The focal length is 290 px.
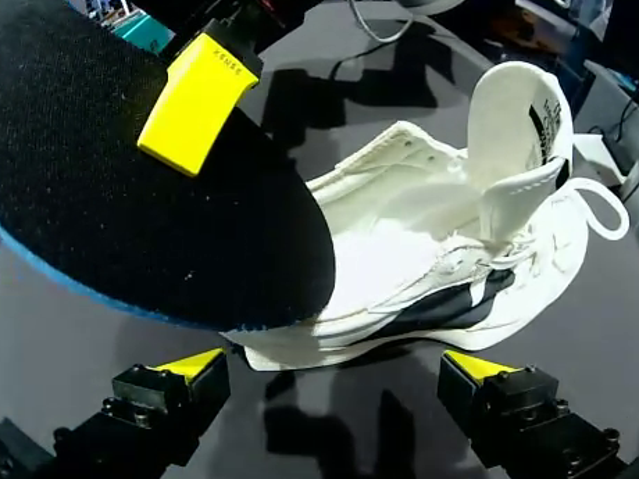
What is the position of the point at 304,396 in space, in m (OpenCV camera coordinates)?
(-0.012, 0.105, 0.178)

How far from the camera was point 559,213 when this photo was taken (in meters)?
0.15

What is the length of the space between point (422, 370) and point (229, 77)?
198 mm

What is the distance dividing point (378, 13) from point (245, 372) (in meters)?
0.80

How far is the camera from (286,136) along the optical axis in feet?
1.03

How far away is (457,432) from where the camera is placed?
15.1cm

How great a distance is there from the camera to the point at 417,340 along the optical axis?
190mm

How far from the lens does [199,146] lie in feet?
0.25

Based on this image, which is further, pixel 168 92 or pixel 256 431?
pixel 256 431

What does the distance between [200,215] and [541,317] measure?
24.7 centimetres

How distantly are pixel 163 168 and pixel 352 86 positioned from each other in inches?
14.09

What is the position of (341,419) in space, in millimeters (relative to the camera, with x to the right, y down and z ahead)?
(12, 119, 167)

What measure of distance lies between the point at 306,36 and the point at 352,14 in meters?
0.20

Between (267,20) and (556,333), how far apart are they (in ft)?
0.96

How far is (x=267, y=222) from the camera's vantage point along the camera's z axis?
0.10 meters

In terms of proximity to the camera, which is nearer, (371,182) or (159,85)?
(159,85)

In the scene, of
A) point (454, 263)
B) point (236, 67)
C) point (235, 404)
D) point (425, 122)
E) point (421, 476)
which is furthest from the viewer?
point (425, 122)

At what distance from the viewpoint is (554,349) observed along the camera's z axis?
167 mm

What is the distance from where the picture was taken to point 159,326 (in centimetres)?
21.1

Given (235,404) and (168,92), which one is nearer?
(168,92)

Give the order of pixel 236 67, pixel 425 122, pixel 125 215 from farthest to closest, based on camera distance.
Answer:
pixel 425 122
pixel 236 67
pixel 125 215

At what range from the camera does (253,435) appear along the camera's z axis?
0.17m

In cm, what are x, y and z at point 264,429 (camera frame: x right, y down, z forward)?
(-4.0, 12.8, 16.7)
